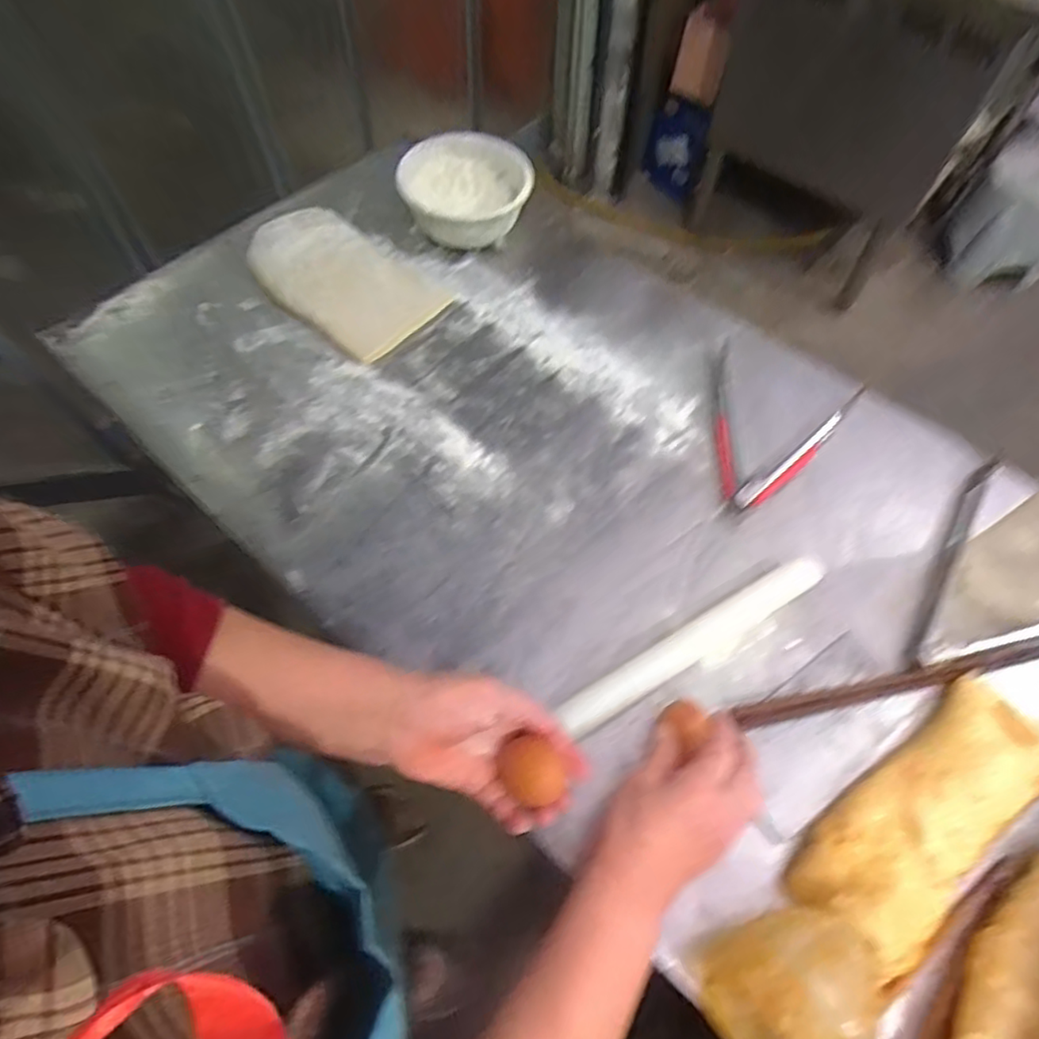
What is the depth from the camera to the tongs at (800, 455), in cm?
66.2
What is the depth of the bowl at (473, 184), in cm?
81.3
